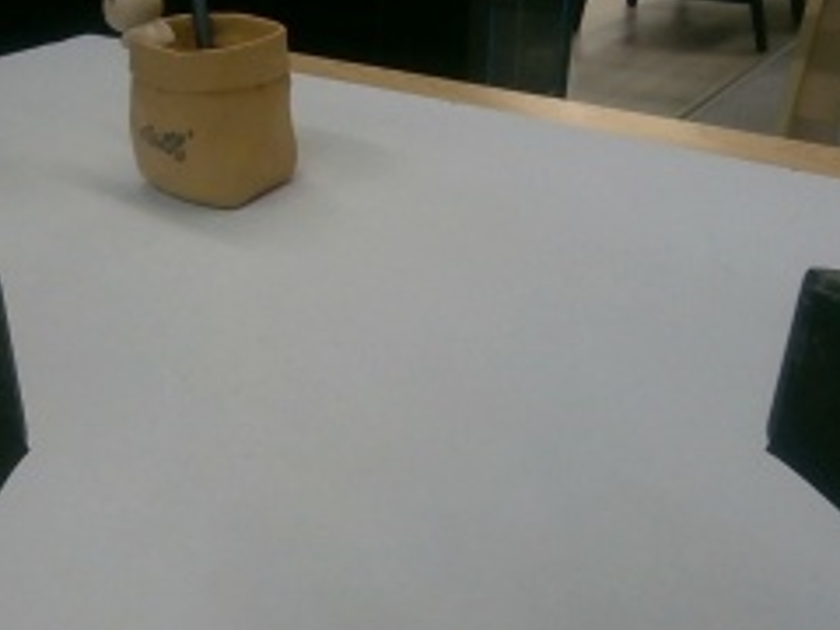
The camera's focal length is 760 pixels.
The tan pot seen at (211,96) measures 8 centimeters across.
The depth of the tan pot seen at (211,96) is 34 centimeters.
